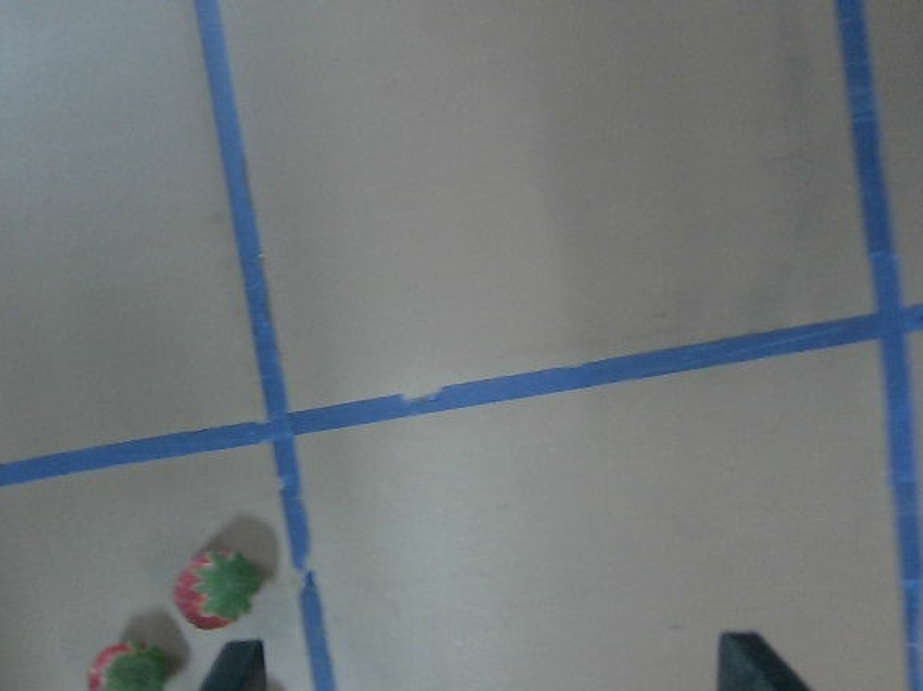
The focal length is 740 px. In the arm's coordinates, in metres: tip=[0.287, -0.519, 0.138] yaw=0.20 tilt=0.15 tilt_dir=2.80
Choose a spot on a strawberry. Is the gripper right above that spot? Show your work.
Strawberry: at (216, 584)
Spot straight below the gripper: (509, 514)
Gap right in the image ≈ -0.121 m
Gap up in the image ≈ -0.027 m
Image right, in the arm's axes = (cos(yaw), sin(yaw)) = (cos(0.20), sin(0.20)) = (0.980, 0.199)
Image up, in the arm's axes = (-sin(yaw), cos(yaw)) = (-0.199, 0.980)
Move = gap right · image right + gap up · image up = -0.121 · (0.980, 0.199) + (-0.027) · (-0.199, 0.980) = (-0.113, -0.051) m
Goal = tip + move = (0.287, -0.519) + (-0.113, -0.051) = (0.174, -0.570) m
Length of the move = √((-0.113)² + (-0.051)²) = 0.124 m
Lined up (within 0.02 m)? 0.124 ≥ 0.02, so no
